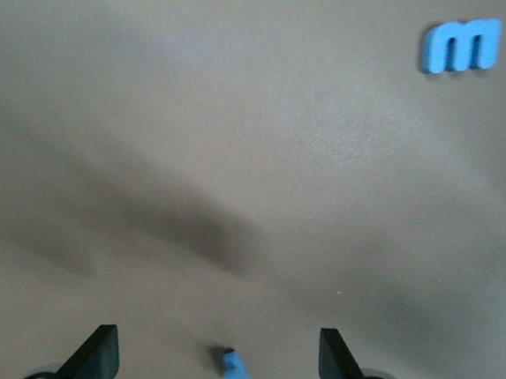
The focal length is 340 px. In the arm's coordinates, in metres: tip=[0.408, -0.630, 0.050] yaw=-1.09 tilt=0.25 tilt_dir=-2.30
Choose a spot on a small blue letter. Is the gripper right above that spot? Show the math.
Small blue letter: pixel (456, 46)
Going straight down, the gripper lands at: (216, 283)
Gap right in the image ≈ 0.131 m
Gap up in the image ≈ 0.136 m
Image right, in the arm's axes = (cos(yaw), sin(yaw)) = (cos(-1.09), sin(-1.09)) = (0.462, -0.887)
Image up, in the arm's axes = (-sin(yaw), cos(yaw)) = (0.887, 0.462)
Move = gap right * image right + gap up * image up = 0.131 * (0.462, -0.887) + 0.136 * (0.887, 0.462) = (0.181, -0.053) m
Goal = tip + move = (0.408, -0.630) + (0.181, -0.053) = (0.589, -0.683) m
Length of the move = sqrt(0.181^2 + (-0.053)^2) = 0.189 m
Lined up (within 0.02 m)? 0.189 >= 0.02, so no
